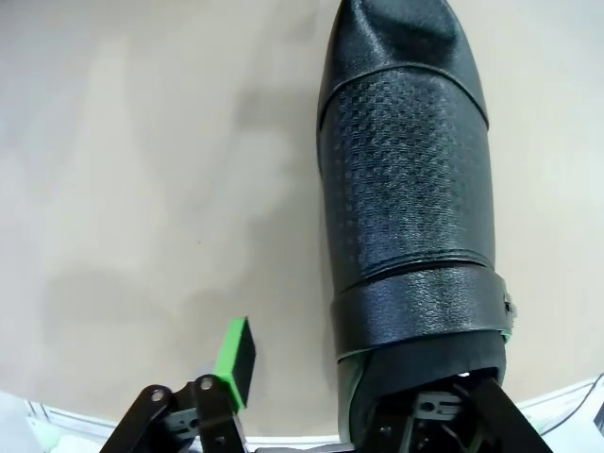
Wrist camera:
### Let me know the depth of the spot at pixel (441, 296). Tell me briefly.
Roughly 9.7 centimeters from the viewpoint.

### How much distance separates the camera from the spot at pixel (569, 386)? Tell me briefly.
23.7 centimeters or so.

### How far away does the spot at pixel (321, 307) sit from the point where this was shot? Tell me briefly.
Around 19.2 centimeters.

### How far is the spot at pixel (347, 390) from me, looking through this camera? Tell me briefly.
Close to 10.3 centimeters.

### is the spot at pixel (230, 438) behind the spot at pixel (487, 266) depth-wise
No

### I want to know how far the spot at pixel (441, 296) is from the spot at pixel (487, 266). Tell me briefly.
About 2.8 centimeters, straight-line.

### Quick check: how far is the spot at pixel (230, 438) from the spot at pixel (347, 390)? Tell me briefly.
My estimate is 4.2 centimeters.

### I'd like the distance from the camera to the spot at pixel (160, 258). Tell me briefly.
About 17.9 centimeters from the camera.

